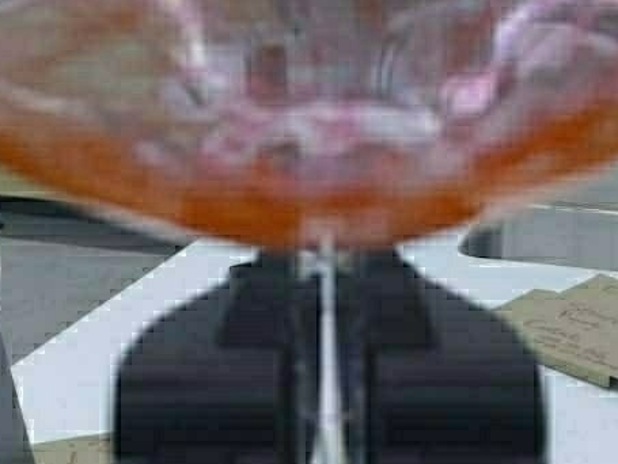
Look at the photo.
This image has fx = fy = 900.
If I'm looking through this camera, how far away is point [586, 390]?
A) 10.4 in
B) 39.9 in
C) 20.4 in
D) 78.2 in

B

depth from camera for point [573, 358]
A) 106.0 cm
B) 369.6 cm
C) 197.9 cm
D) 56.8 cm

A

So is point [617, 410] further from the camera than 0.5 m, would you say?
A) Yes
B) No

A

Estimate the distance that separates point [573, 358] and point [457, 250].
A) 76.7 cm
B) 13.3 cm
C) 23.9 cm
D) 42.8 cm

D

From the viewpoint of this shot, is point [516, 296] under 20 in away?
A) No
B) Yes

A

